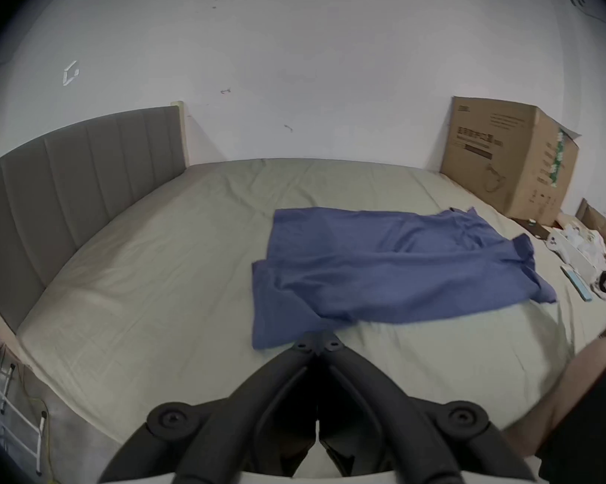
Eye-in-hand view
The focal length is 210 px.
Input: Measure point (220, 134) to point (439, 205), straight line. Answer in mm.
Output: 1098 millimetres
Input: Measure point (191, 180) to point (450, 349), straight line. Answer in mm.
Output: 985 millimetres
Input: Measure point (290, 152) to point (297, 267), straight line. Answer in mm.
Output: 904 millimetres
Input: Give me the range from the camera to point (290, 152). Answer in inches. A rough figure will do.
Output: 43 inches.
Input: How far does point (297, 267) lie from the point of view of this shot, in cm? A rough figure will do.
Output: Estimated at 35 centimetres.
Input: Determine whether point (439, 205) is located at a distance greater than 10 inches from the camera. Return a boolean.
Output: True
